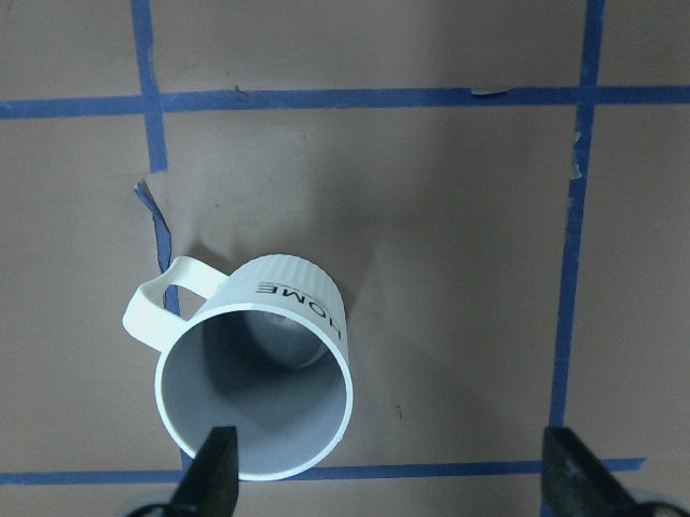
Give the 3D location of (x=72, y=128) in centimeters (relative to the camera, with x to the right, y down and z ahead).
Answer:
(-15.4, -7.4, 27.9)

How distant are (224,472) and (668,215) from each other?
0.289m

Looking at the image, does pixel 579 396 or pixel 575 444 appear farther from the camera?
pixel 579 396

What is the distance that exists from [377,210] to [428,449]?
165 millimetres

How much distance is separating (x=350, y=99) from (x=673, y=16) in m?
0.179

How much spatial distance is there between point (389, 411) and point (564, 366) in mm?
115

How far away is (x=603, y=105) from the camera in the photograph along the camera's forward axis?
0.279m

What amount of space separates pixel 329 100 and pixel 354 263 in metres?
0.095

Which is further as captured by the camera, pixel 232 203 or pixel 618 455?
pixel 618 455

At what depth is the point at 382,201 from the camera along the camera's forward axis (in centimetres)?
29.1

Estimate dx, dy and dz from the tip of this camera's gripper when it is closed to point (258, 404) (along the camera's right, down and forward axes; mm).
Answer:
(-62, 22, 116)

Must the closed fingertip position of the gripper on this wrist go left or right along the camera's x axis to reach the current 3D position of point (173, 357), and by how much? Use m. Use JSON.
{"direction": "left", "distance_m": 0.089}

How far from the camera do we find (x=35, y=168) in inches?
11.18

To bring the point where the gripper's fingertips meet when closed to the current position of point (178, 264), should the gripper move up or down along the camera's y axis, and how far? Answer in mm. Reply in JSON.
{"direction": "up", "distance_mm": 55}

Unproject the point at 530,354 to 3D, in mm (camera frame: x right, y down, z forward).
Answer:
(116, 60, 317)

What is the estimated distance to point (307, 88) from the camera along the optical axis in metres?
0.275

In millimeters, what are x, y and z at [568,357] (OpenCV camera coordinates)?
(140, 61, 318)

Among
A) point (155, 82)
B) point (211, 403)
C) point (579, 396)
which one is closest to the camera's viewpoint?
point (211, 403)

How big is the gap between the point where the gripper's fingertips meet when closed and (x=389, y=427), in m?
0.177

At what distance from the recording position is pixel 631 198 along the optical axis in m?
0.293

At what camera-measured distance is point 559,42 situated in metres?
0.271

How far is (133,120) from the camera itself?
27.8 centimetres

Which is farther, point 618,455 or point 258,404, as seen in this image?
point 618,455

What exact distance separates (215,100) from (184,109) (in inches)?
0.69

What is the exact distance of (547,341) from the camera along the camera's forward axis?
0.315m

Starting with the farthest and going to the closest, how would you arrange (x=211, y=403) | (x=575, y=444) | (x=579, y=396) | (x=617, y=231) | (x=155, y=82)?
(x=579, y=396) → (x=617, y=231) → (x=155, y=82) → (x=211, y=403) → (x=575, y=444)

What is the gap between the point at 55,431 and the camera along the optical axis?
32.7 cm
